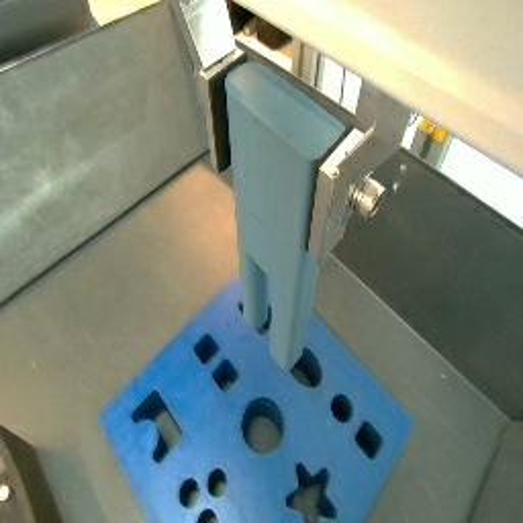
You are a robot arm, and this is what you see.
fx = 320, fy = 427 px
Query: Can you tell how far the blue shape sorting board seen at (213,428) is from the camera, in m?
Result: About 0.326 m
